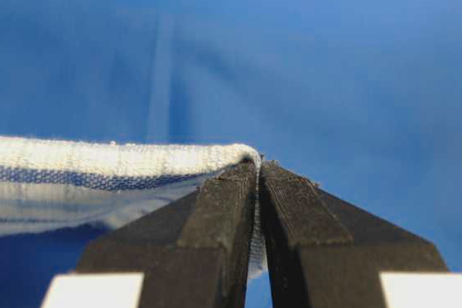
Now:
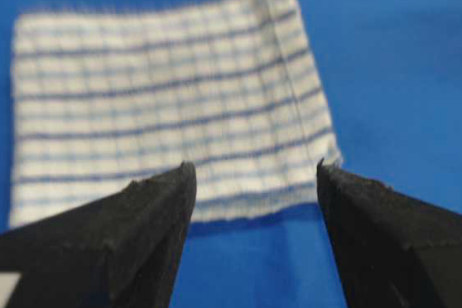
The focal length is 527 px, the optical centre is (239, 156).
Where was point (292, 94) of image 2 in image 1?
out of view
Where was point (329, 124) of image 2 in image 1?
out of view
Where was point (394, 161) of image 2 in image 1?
out of view
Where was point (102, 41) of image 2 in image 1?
out of view
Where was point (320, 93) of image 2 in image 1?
out of view
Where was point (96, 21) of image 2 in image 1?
out of view
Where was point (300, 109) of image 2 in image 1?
out of view
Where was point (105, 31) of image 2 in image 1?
out of view
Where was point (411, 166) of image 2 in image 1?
out of view
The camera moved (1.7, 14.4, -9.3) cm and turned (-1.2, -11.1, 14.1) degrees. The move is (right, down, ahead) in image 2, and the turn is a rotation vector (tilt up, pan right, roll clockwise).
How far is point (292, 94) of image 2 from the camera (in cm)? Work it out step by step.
Same point in image 1: out of view, so can't triangulate
Depth by eye ≈ 32.5 cm
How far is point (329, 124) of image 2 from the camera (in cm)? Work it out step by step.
Same point in image 1: out of view, so can't triangulate
Depth by eye ≈ 31.2 cm
